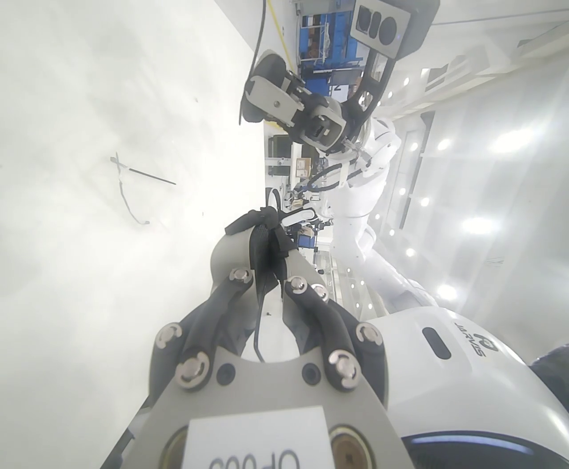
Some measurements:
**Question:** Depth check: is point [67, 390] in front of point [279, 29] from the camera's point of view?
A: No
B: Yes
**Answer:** B

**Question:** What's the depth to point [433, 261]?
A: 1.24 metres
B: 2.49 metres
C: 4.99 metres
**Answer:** C

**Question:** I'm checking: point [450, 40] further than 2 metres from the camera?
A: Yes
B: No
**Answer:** A

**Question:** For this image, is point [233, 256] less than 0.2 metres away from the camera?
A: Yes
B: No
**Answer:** A

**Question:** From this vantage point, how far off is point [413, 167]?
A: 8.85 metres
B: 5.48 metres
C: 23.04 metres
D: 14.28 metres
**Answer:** B

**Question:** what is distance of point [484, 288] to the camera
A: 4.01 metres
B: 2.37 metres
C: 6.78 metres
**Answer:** A

